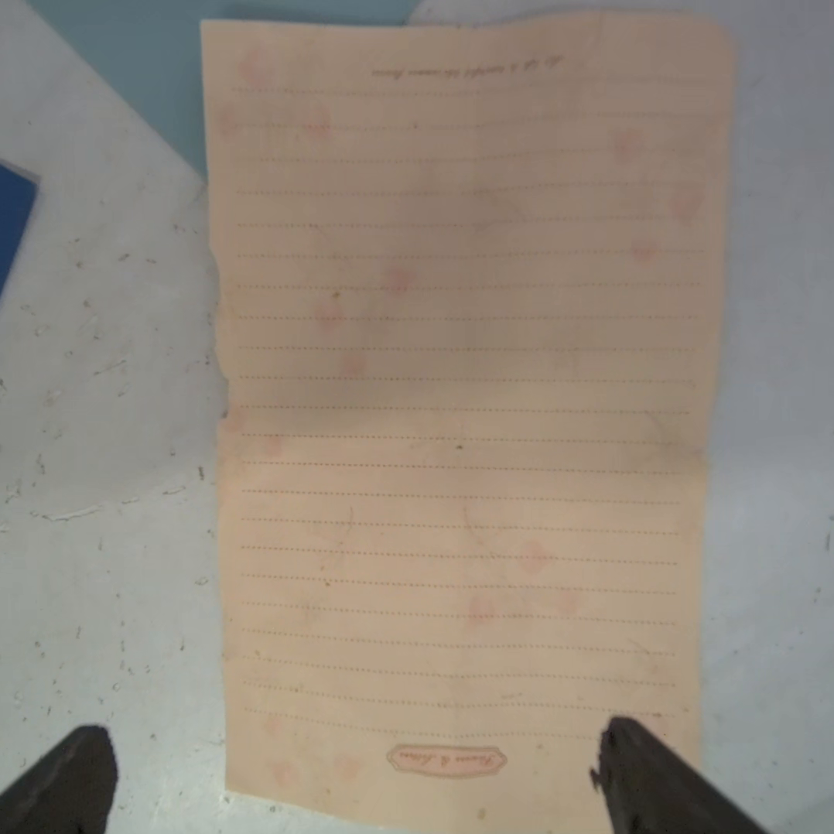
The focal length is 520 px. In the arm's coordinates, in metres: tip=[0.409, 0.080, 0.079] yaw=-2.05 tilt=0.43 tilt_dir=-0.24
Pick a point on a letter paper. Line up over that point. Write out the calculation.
Letter paper: at (459, 402)
Spot straight below the gripper: (375, 619)
Error right in the image ≈ 0.024 m
Error up in the image ≈ 0.062 m
Image right, in the arm's axes = (cos(yaw), sin(yaw)) = (cos(-2.05), sin(-2.05)) = (-0.461, -0.887)
Image up, in the arm's axes = (-sin(yaw), cos(yaw)) = (0.887, -0.461)
Move = error right × image right + error up × image up = 0.024 × (-0.461, -0.887) + 0.062 × (0.887, -0.461) = (0.044, -0.050) m
Target = tip + move = (0.409, 0.080) + (0.044, -0.050) = (0.453, 0.030) m
Length of the move = √(0.044² + (-0.050)²) = 0.067 m
Lined up to begin with (within 0.02 m)? 0.067 ≥ 0.02, so no
